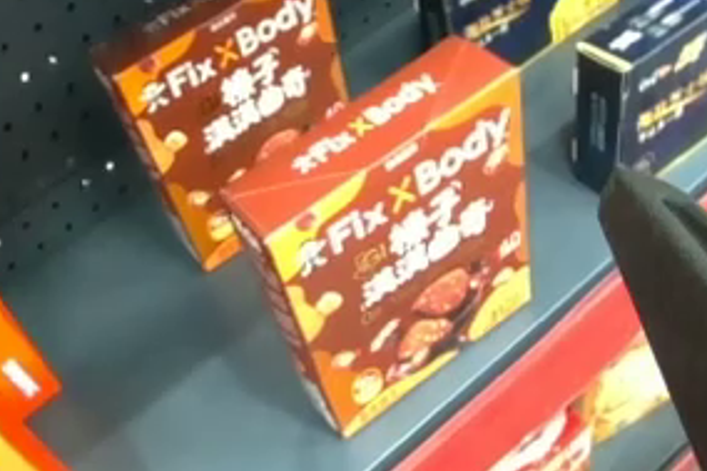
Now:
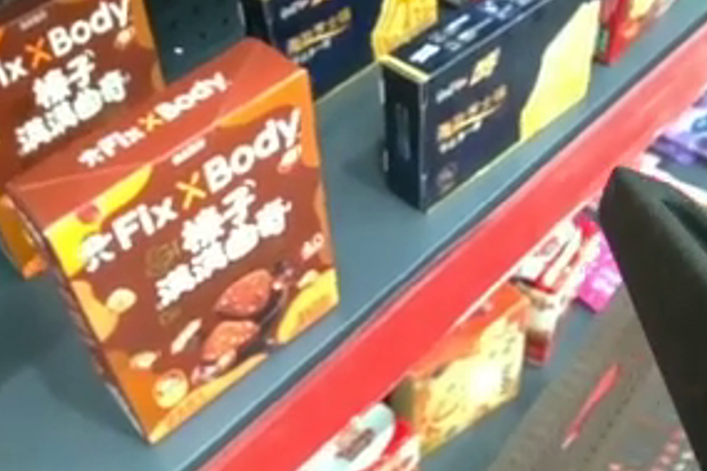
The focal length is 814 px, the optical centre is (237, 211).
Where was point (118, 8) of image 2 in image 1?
[302, 5]
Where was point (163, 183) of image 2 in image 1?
[376, 188]
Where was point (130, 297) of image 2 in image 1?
[338, 300]
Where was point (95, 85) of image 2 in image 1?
[278, 82]
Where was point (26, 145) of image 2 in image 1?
[212, 144]
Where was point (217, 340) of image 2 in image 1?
[413, 338]
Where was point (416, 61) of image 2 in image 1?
[617, 48]
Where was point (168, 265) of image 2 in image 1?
[374, 268]
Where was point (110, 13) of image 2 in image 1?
[295, 10]
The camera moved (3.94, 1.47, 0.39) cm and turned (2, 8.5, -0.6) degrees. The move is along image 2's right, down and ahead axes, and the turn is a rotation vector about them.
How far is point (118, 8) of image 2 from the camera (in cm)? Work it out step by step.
Match in image 1: (302, 5)
Lens distortion: small
Corrected for the turn = (302, 5) rotated by (-2, -8.5, 0.6) degrees = (183, 35)
Parallax in x = 183 - 118 = 65 px
Pixels from centre = 183 - 237 = -54 px
Depth = (focal length × move right - pixels from centre × move ahead) / parallax = (814 × 3.94 - (-54) × 0.39) / 65 = (3207.16 - (-21.06)) / 65 = 3228.22 / 65 = 49.7 cm
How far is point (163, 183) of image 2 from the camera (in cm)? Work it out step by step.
Match in image 1: (376, 188)
Lens distortion: small
Corrected for the turn = (376, 188) rotated by (-2, -8.5, 0.6) degrees = (254, 217)
Parallax in x = 254 - 163 = 91 px
Pixels from centre = 254 - 237 = 17 px
Depth = (focal length × move right - pixels from centre × move ahead) / parallax = (814 × 3.94 - 17 × 0.39) / 91 = (3207.16 - 6.63) / 91 = 3200.53 / 91 = 35.2 cm
